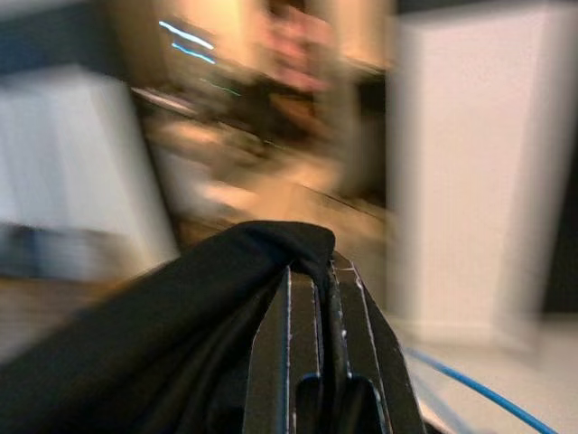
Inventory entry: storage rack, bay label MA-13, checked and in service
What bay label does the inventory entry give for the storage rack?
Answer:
The storage rack's bay label is MA-13.
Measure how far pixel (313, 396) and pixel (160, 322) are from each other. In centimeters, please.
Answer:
roughly 5.2 centimetres
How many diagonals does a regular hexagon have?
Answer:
A regular hexagon has nine diagonals.
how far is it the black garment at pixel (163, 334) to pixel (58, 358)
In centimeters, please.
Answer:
roughly 3.0 centimetres
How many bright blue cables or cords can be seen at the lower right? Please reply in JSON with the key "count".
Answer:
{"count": 1}
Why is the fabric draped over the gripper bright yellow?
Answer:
It's black, not yellow.
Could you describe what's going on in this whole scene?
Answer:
Dark fabric hangs over the end of a gripper in the foreground. Behind it is an indoor space, heavily blurred as if the camera were moving, with pale upright surfaces on both sides and a warmer brownish area in the middle.
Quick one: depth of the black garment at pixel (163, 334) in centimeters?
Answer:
roughly 9.6 centimetres
